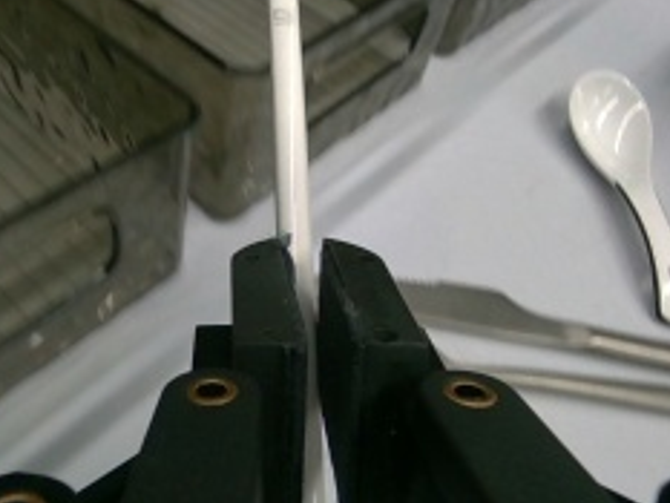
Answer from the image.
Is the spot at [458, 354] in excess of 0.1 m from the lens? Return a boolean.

true

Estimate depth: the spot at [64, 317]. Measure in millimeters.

Estimated at 191 mm.

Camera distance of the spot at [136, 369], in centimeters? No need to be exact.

It's roughly 21 cm from the lens.

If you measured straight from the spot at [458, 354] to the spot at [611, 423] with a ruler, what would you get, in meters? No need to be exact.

Somewhere around 0.06 m.

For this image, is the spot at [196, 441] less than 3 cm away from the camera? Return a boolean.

false

